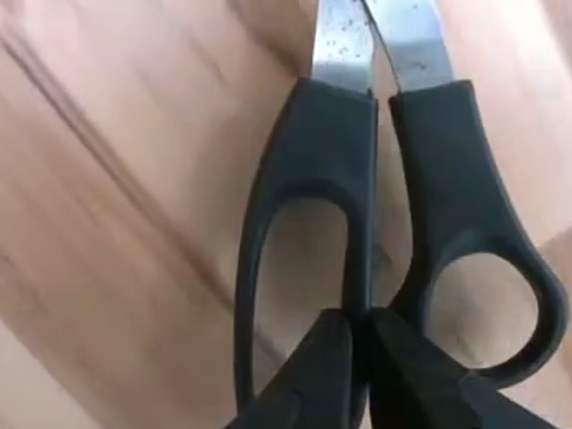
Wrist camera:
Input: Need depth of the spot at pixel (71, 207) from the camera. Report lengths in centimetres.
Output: 11 centimetres or so.
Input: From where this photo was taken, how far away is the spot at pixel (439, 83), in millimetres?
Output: About 107 millimetres from the camera.
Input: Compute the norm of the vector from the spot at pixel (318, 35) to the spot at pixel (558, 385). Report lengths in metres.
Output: 0.11 metres
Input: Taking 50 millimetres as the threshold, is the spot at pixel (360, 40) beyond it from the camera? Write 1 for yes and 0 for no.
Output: 1
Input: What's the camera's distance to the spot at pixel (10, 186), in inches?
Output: 4 inches, roughly.
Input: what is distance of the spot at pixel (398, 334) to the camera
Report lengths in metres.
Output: That's 0.09 metres.
